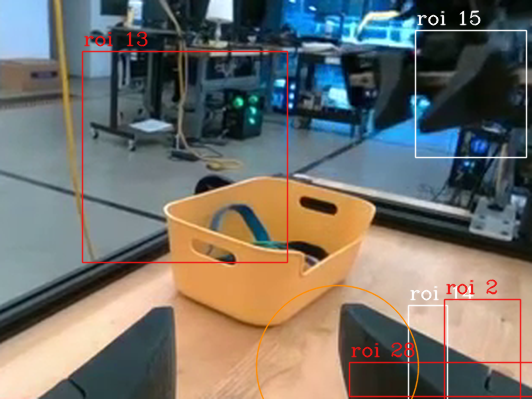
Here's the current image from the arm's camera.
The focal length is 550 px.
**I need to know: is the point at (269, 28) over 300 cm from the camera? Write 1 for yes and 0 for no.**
1

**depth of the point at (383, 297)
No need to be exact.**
55 cm

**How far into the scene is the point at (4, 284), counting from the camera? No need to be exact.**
211 cm

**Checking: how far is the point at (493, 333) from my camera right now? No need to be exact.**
51 cm

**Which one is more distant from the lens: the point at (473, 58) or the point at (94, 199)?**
the point at (94, 199)

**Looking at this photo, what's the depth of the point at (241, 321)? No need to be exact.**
47 cm

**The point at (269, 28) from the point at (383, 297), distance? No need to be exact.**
466 cm

